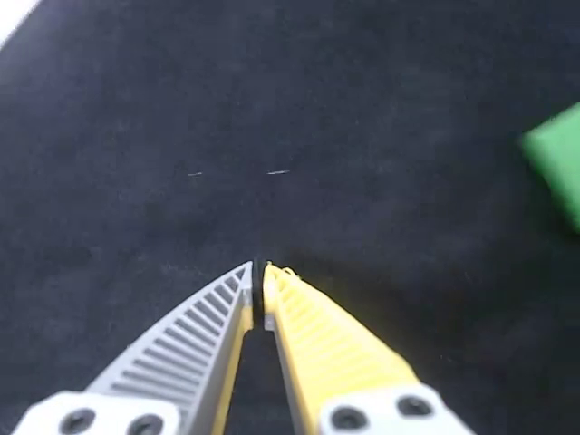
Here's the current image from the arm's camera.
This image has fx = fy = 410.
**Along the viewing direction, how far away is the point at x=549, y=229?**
around 13.3 cm

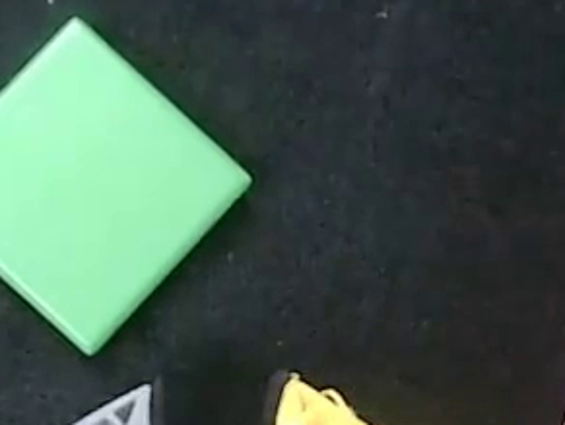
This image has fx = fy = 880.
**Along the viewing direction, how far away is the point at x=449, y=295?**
around 14.3 cm

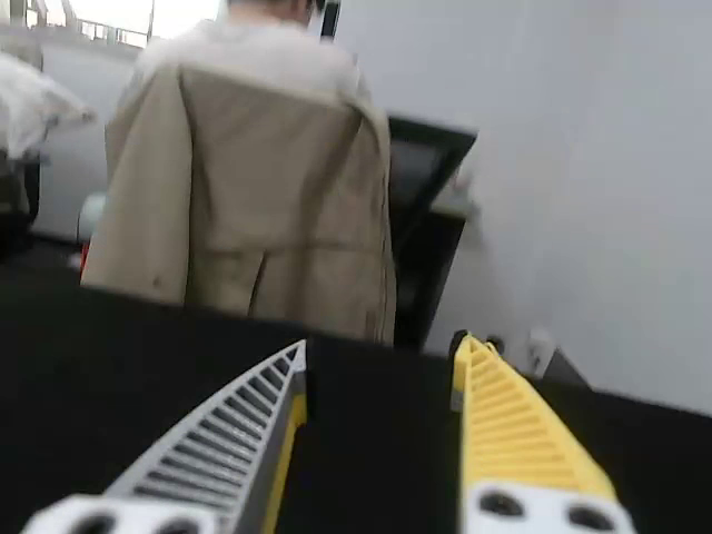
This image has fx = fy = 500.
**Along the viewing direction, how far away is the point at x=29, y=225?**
around 177.1 cm

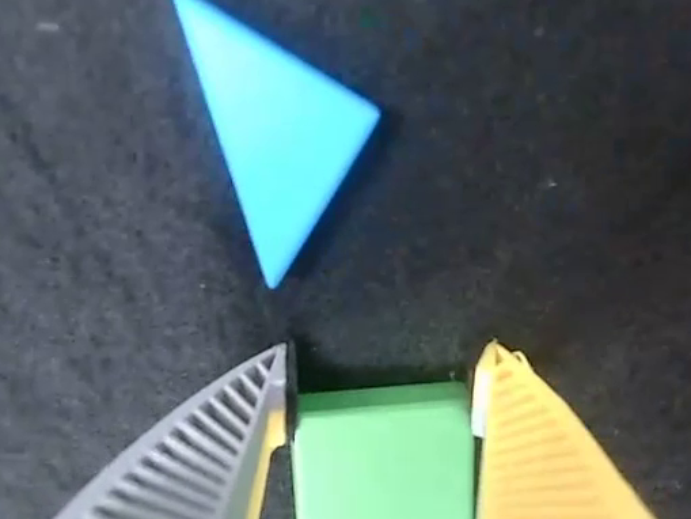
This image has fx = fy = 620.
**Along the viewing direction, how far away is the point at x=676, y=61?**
around 9.6 cm

